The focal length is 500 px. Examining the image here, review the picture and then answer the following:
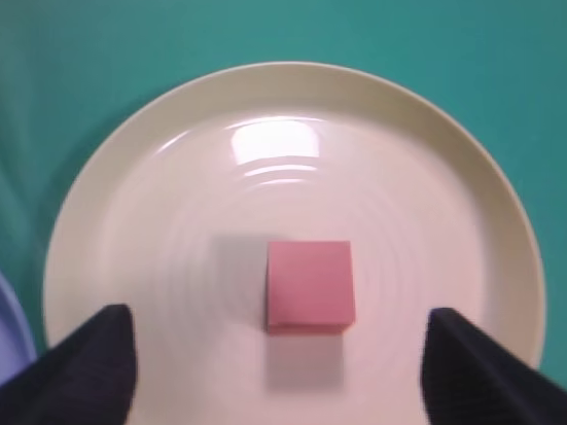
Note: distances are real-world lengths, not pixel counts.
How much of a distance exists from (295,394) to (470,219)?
0.374 feet

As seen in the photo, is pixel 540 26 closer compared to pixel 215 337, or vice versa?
pixel 215 337

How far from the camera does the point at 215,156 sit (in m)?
0.256

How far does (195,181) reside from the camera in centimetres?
25.1

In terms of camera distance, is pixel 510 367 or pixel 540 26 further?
pixel 540 26

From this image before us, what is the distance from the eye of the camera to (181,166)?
9.96 inches

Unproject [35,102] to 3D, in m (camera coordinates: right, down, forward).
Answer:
(-0.132, -0.059, 0.267)

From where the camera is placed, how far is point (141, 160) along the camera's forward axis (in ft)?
0.811

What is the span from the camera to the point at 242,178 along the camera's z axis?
0.830 ft

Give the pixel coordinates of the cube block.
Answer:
(309, 286)

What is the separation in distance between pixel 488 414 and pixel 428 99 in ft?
0.724

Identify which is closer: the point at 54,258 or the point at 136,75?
the point at 54,258

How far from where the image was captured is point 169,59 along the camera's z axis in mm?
280

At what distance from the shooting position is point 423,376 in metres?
0.118

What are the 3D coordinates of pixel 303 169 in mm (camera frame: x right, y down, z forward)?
(10, -22, 255)

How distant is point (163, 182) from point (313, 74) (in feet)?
0.307

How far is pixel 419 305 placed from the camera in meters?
0.232

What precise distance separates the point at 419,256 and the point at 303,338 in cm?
6.6
